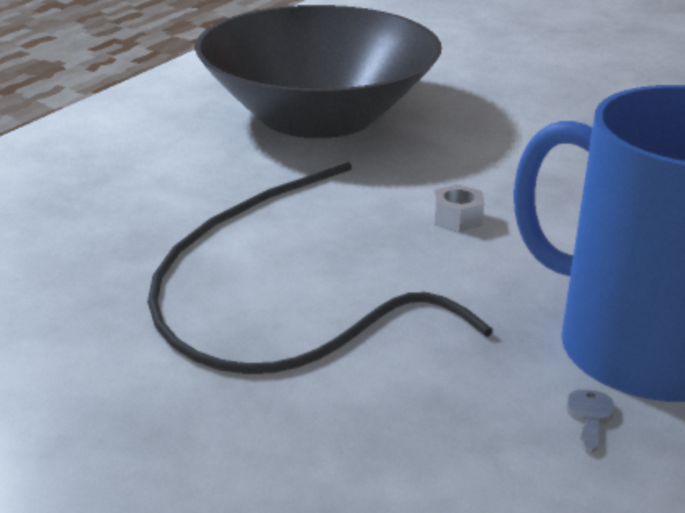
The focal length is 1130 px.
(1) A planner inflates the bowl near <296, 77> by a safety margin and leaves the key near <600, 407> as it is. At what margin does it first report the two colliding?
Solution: 246 mm.
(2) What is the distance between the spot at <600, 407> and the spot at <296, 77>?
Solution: 375 mm.
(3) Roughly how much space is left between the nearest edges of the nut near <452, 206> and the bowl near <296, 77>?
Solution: 78 mm.
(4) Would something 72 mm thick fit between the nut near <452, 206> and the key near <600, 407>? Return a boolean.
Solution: True
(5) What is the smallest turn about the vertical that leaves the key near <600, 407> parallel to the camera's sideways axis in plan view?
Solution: 79°.
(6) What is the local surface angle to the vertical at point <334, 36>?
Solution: 40°.
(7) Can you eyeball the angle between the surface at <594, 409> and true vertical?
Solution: 89°.
